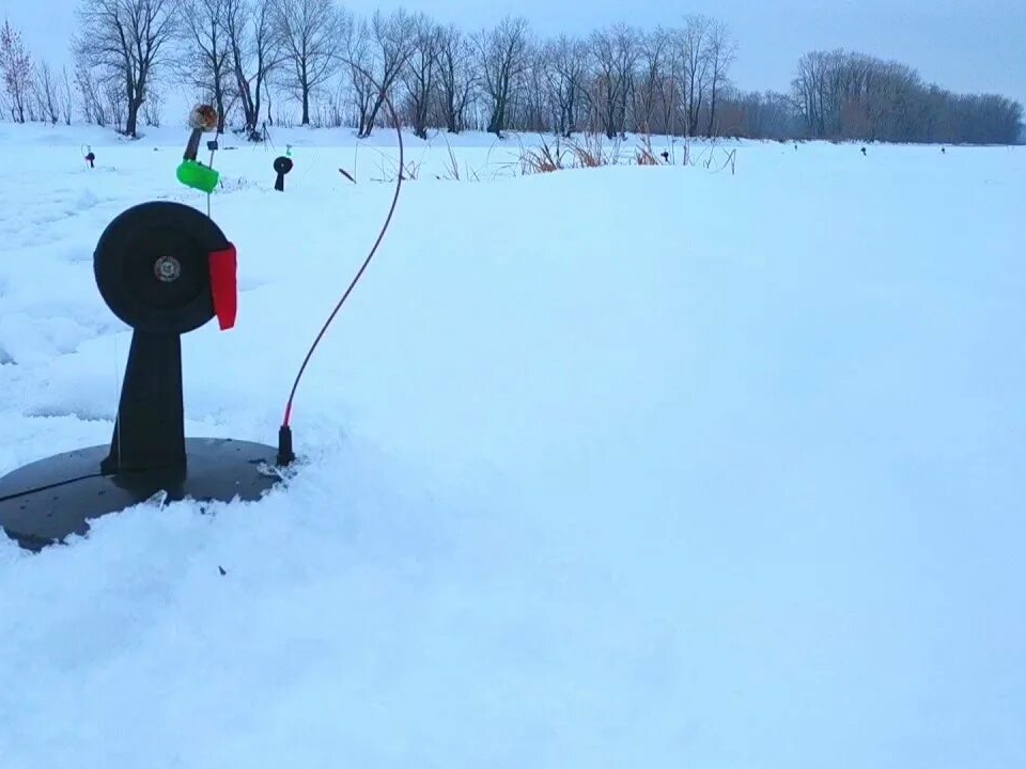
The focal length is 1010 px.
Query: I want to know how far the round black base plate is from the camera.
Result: Approximately 61.2 cm.
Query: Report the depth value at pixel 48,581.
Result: It's 53.0 cm away.
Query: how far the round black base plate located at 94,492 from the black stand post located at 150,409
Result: 6.3 cm or so.
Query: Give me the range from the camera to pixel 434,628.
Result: Roughly 54.1 cm.
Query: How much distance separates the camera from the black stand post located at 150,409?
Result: The camera is 64.4 cm from the black stand post located at 150,409.
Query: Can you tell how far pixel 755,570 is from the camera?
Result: 59.8 cm, roughly.
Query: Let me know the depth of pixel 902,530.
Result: Around 62.1 cm.
